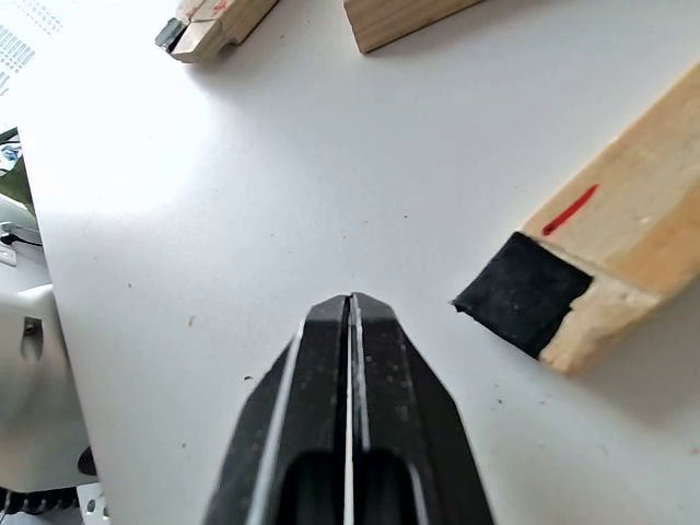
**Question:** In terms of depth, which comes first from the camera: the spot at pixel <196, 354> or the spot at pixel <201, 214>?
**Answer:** the spot at pixel <196, 354>

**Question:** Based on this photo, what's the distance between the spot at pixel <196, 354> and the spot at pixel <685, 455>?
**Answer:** about 159 millimeters

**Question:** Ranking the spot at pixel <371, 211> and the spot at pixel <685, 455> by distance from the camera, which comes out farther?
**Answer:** the spot at pixel <371, 211>

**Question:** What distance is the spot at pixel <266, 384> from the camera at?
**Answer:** about 66 millimeters

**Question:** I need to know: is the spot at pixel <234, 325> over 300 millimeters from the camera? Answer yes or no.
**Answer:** no

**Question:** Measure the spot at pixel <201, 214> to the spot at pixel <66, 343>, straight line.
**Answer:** about 99 millimeters

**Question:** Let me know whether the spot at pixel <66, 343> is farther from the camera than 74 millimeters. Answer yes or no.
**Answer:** yes

